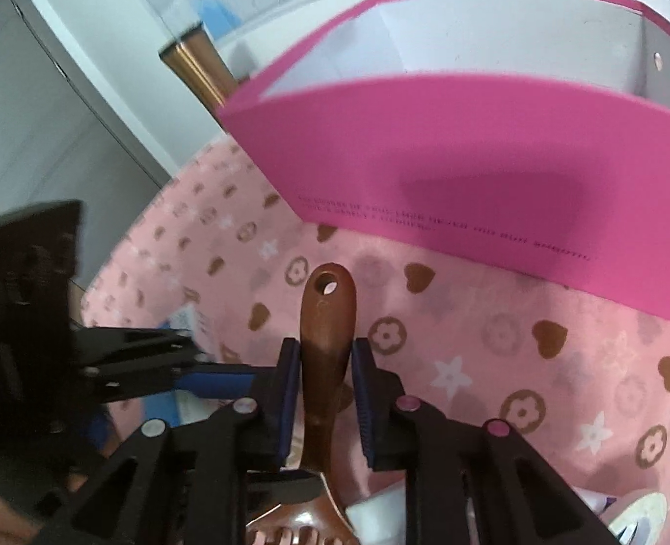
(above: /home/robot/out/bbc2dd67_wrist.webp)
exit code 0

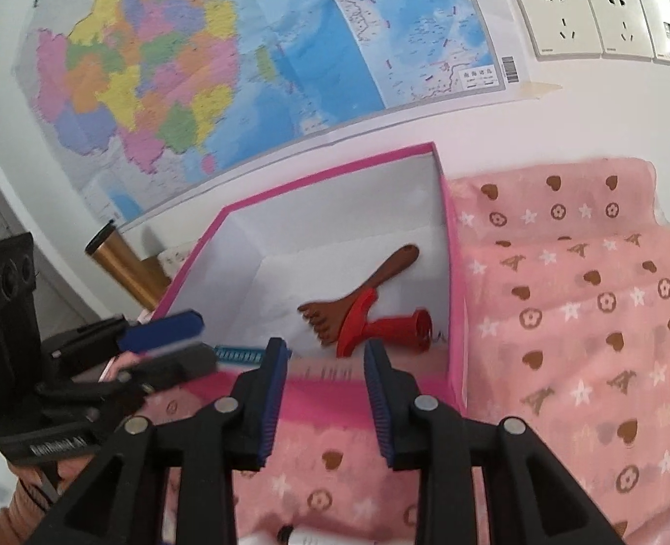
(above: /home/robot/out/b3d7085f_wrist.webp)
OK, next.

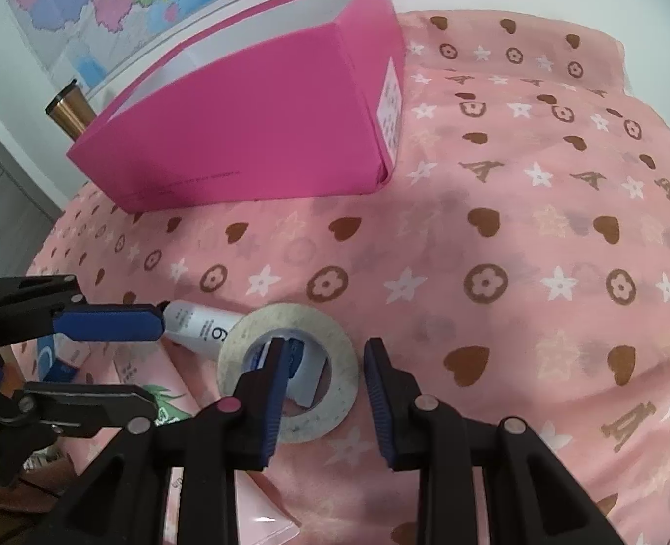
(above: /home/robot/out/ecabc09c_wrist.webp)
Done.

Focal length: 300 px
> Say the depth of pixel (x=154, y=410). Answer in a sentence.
Pixel (x=154, y=410) is at a depth of 8.0 cm.
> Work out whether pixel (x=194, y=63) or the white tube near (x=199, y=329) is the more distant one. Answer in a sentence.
Between the white tube near (x=199, y=329) and pixel (x=194, y=63), the one that lies farther from the camera is pixel (x=194, y=63).
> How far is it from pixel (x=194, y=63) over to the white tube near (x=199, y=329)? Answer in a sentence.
The estimated distance from the white tube near (x=199, y=329) to pixel (x=194, y=63) is 40.2 cm.
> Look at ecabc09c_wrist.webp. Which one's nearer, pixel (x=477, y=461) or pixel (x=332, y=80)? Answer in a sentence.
Between pixel (x=332, y=80) and pixel (x=477, y=461), the nearer to the camera turns out to be pixel (x=477, y=461).
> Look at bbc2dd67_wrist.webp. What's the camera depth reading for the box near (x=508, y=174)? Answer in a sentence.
The distance between the lens and the box near (x=508, y=174) is 9.1 cm.
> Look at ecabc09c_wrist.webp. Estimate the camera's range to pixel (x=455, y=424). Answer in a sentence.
Seen from the camera, pixel (x=455, y=424) lies at a depth of 6.8 cm.
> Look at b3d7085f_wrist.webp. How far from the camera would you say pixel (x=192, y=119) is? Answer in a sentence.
Relative to the camera, pixel (x=192, y=119) sits at a depth of 35.2 cm.
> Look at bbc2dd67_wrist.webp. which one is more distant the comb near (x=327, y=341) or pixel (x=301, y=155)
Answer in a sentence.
Comparing pixel (x=301, y=155) and the comb near (x=327, y=341), the more distant object is pixel (x=301, y=155).
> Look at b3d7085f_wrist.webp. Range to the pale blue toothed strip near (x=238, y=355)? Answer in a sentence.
The pale blue toothed strip near (x=238, y=355) appears at a camera distance of 31.2 cm.
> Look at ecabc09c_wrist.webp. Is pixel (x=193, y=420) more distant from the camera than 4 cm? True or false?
True.
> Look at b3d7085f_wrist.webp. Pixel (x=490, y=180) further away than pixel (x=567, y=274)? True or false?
True.
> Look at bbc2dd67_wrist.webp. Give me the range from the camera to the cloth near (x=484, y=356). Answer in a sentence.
The depth of the cloth near (x=484, y=356) is 12.4 cm.
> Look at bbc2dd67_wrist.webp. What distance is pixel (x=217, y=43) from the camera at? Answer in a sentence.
Pixel (x=217, y=43) is at a depth of 44.0 cm.
